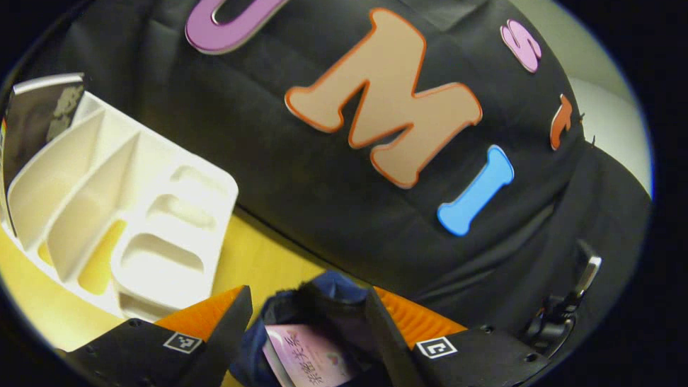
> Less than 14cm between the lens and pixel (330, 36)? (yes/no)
no
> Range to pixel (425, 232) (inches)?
Depth: 23.7in.
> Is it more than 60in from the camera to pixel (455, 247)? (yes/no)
no
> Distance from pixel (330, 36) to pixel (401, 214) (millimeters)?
About 473mm.
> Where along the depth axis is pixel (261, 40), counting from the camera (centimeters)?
The camera is 29.0cm from pixel (261, 40).
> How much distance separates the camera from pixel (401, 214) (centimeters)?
55.6cm.
